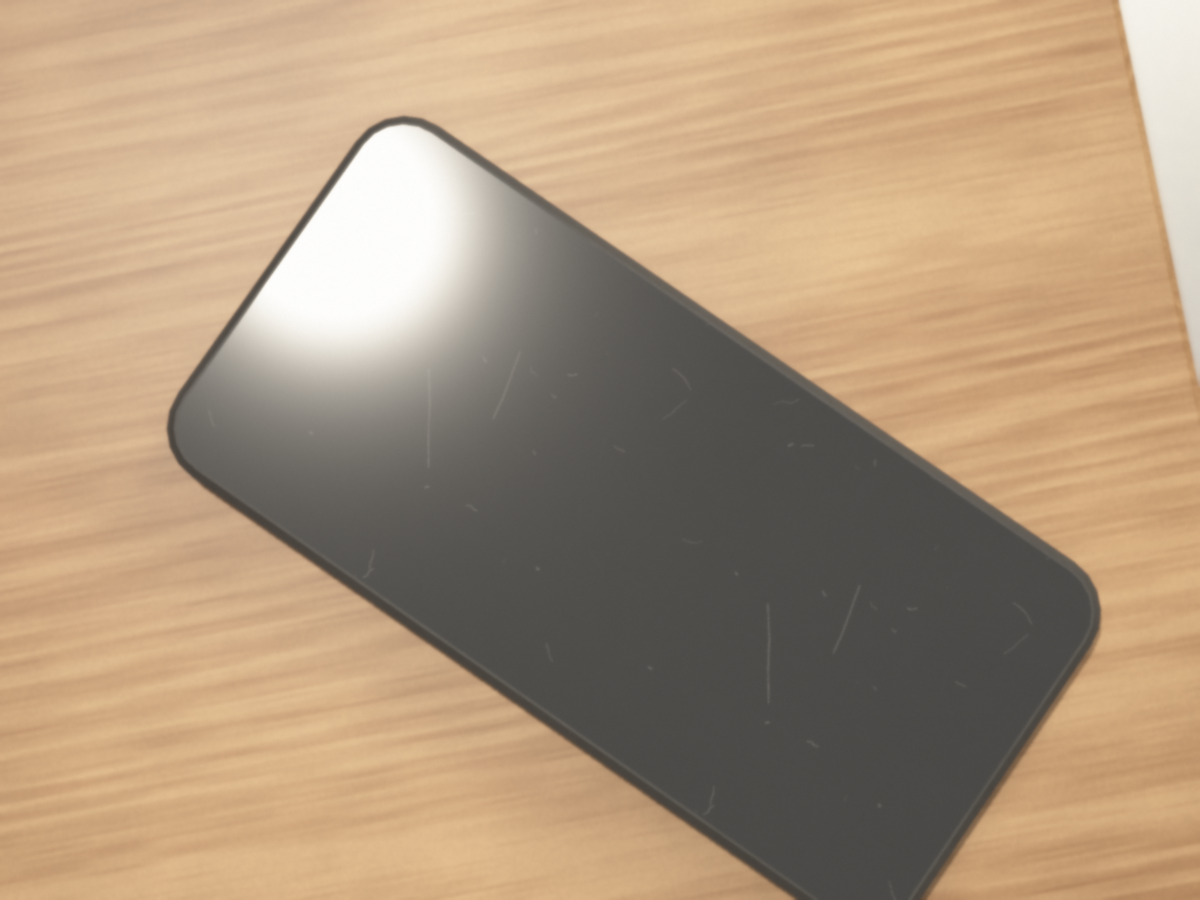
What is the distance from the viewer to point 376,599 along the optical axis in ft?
1.213

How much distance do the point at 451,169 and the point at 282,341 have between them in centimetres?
4.1

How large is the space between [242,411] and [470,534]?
0.043m

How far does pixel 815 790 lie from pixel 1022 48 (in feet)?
0.435

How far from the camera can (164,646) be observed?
0.377 meters

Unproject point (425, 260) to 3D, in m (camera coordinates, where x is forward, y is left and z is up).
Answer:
(0.373, 0.029, 0.032)

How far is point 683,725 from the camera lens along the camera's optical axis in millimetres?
368

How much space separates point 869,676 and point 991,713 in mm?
21

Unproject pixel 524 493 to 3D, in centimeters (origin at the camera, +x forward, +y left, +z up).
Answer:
(37.0, 1.3, -0.7)

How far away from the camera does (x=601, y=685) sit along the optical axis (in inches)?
14.49

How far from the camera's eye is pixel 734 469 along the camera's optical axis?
1.215 ft

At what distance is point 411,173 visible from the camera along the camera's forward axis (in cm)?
37.4

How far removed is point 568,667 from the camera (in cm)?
36.8

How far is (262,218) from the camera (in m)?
0.382
